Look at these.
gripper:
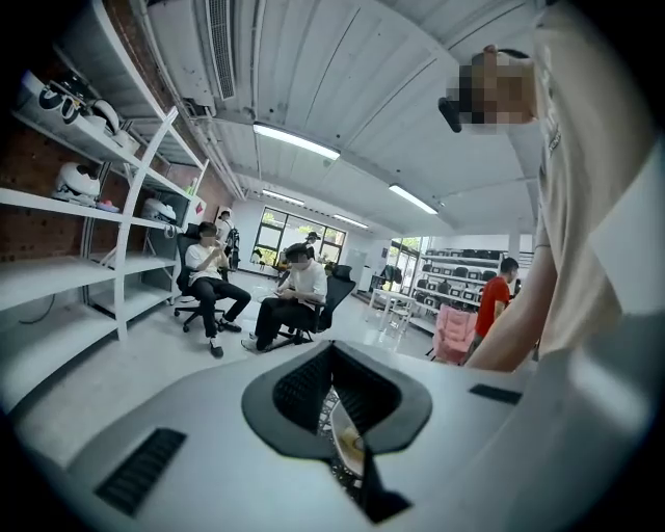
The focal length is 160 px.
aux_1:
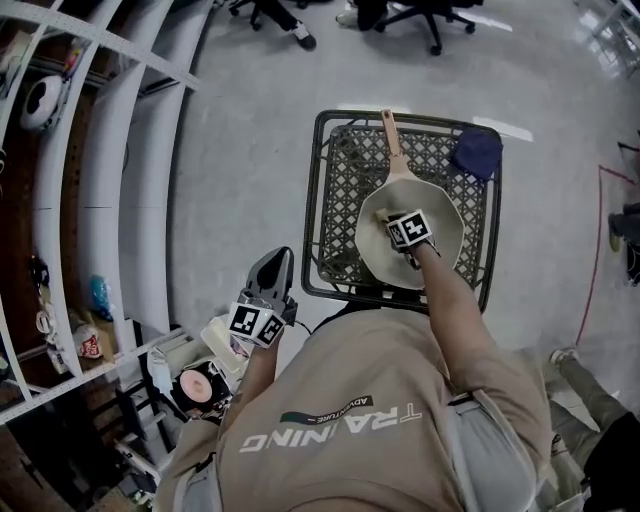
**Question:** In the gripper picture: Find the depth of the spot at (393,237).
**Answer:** 4.79 meters

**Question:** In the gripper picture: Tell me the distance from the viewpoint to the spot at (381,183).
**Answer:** 2.63 meters

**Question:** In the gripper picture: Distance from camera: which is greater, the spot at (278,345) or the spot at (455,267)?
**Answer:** The spot at (455,267)

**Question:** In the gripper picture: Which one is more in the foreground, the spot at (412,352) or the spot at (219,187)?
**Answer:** The spot at (412,352)

